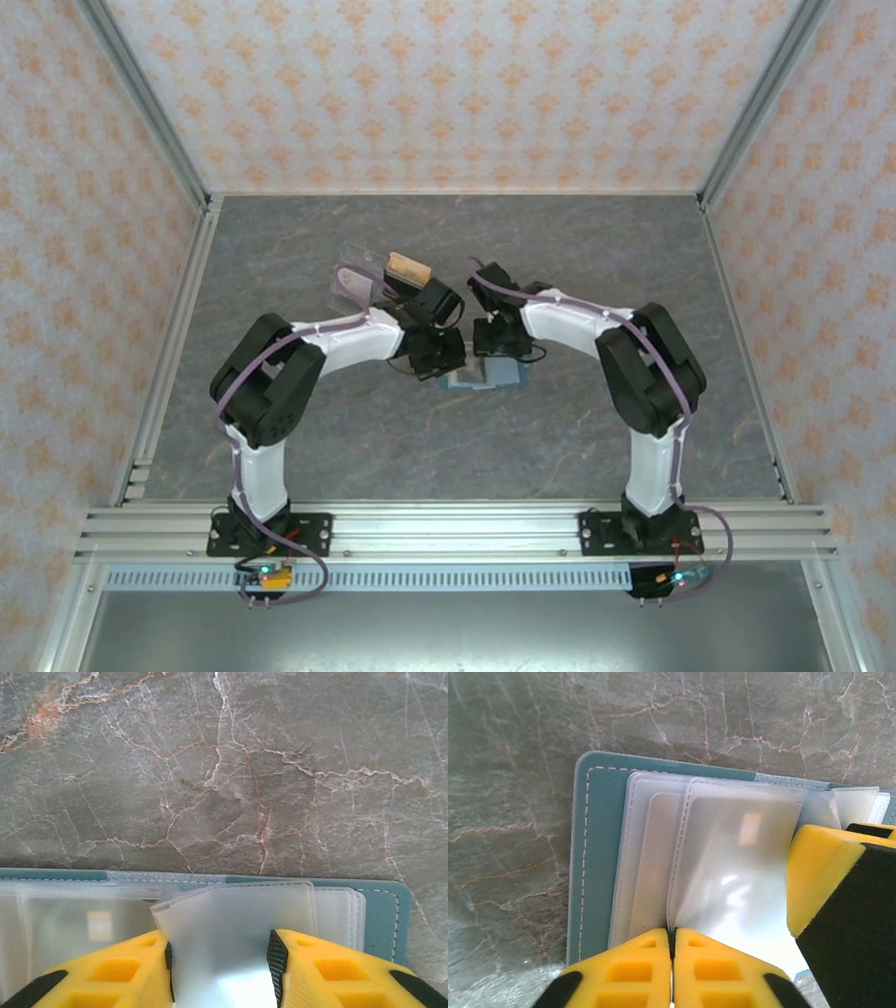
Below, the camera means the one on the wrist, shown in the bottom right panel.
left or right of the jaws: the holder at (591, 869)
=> left
